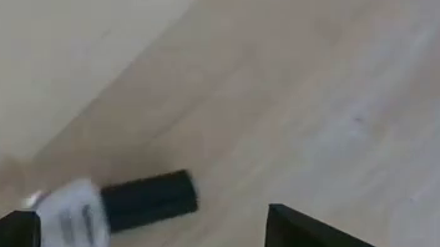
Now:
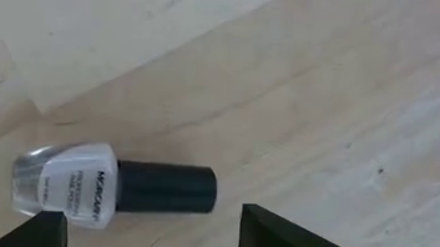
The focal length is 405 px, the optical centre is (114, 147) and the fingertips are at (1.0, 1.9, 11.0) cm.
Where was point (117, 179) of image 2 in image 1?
[103, 206]
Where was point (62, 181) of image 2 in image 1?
[54, 223]
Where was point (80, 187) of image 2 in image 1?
[71, 224]
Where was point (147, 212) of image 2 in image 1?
[140, 227]
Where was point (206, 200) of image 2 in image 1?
[190, 200]
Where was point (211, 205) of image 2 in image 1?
[195, 203]
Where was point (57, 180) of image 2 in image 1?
[50, 223]
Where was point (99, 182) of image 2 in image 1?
[86, 215]
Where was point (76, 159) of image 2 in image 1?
[61, 200]
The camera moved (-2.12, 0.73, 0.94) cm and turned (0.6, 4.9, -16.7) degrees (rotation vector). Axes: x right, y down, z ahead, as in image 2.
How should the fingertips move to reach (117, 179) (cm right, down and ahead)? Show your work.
In image 1: (103, 206)
Lens distortion: small
Corrected for the turn = (103, 206) rotated by (-0.6, -4.9, 16.7) degrees = (51, 200)
Shift in x = 51 - 117 = -66 px
Pixels from centre = 51 - 114 = -63 px
Depth = (focal length * move right - pixels from centre * move ahead) / shift = (405 * (-2.12) - (-63) * 0.94) / (-66) = (-858.6 - (-59.22)) / (-66) = -799.38 / (-66) = 12.1 cm
Right of the camera = (x - centre x) * depth / focal length = (117 - 114) * 12.1 / 405 = 0.1 cm
Down from the camera = (y - centre y) * depth / focal length = (179 - 147) * 12.1 / 405 = 1.0 cm
From the fingertips = (right, down, depth) - fingertips = (0.1, 1.0, 12.1) - (1.0, 1.9, 11.0) = (-0.9, -0.9, 1.1) cm
Between the fingers? maybe
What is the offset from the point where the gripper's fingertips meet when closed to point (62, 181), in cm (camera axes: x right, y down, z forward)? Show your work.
In image 1: (54, 223)
Lens distortion: small
Corrected for the turn = (54, 223) rotated by (-0.6, -4.9, 16.7) degrees = (-2, 203)
Shift in x = -2 - 62 = -64 px
Pixels from centre = -2 - 114 = -116 px
Depth = (focal length * move right - pixels from centre * move ahead) / shift = (405 * (-2.12) - (-116) * 0.94) / (-64) = (-858.6 - (-109.04)) / (-64) = -749.56 / (-64) = 11.7 cm
Right of the camera = (x - centre x) * depth / focal length = (62 - 114) * 11.7 / 405 = -1.5 cm
Down from the camera = (y - centre y) * depth / focal length = (181 - 147) * 11.7 / 405 = 1.0 cm
From the fingertips = (right, down, depth) - fingertips = (-1.5, 1.0, 11.7) - (1.0, 1.9, 11.0) = (-2.5, -0.9, 0.7) cm
Between the fingers? maybe
